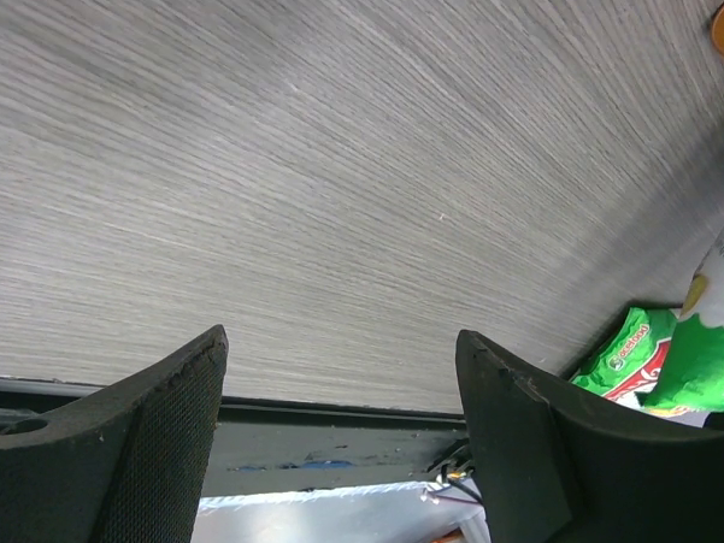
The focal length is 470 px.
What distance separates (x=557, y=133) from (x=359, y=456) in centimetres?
35.2

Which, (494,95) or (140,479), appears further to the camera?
(494,95)

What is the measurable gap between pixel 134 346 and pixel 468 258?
0.200 m

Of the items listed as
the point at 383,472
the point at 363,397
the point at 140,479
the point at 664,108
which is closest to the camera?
the point at 140,479

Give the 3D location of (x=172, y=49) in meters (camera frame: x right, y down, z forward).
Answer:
(-0.062, -0.072, 0.154)

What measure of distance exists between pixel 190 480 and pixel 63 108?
0.411 feet

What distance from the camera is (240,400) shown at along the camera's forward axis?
0.314 metres

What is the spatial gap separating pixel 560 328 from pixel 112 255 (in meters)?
0.380

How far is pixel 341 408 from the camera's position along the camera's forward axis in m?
0.381

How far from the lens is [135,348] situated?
0.242m

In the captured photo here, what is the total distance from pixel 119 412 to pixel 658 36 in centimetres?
27.9

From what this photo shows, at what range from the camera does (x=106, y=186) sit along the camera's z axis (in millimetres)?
177

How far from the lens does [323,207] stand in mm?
226

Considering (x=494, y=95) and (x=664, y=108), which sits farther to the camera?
(x=664, y=108)

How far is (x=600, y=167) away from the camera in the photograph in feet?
0.951

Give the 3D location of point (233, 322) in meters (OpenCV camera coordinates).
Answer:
(-0.070, 0.028, 0.258)

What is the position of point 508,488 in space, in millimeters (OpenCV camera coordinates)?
(32, 48, 103)

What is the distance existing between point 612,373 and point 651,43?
0.362 metres

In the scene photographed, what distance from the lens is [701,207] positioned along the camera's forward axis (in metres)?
0.380

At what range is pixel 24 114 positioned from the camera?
0.150m

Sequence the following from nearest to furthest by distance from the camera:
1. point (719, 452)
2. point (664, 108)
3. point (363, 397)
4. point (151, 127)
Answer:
point (719, 452)
point (151, 127)
point (664, 108)
point (363, 397)

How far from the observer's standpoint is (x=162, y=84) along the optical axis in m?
0.160

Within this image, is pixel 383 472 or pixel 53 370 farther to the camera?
pixel 383 472
